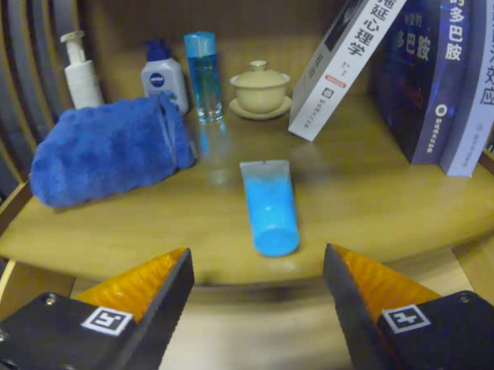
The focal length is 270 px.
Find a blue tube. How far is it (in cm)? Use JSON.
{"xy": [271, 205], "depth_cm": 18.1}
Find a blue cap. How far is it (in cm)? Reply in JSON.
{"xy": [158, 49], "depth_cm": 34.8}
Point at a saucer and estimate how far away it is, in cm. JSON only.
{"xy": [267, 115], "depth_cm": 36.9}
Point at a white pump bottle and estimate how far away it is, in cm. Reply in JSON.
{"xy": [82, 73], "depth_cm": 31.3}
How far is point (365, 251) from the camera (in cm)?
17.6
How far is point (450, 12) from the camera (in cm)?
16.8
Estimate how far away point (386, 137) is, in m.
0.322
